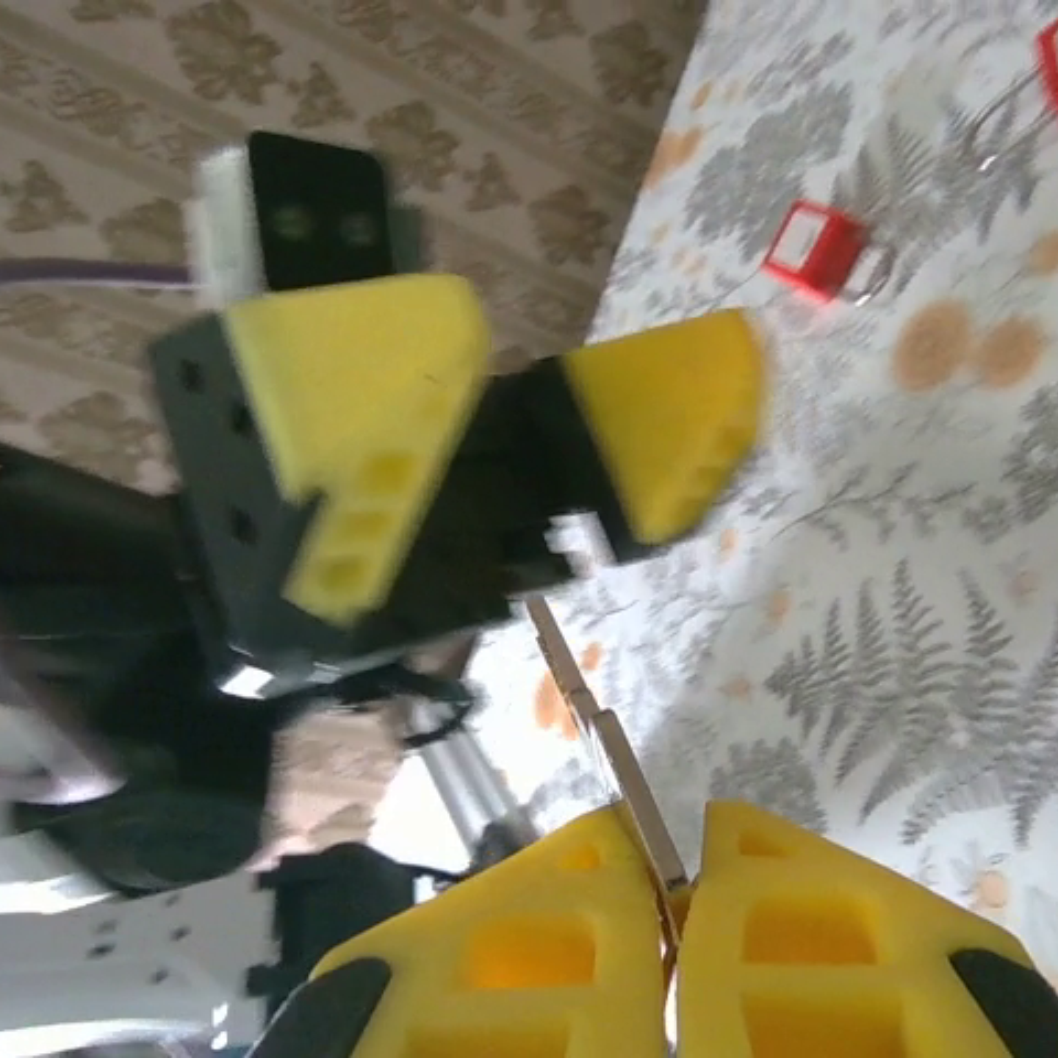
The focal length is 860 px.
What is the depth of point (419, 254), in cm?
23.5
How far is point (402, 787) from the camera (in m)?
0.741
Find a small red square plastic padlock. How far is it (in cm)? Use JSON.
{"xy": [818, 243], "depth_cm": 40.8}
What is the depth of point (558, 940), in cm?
7.2
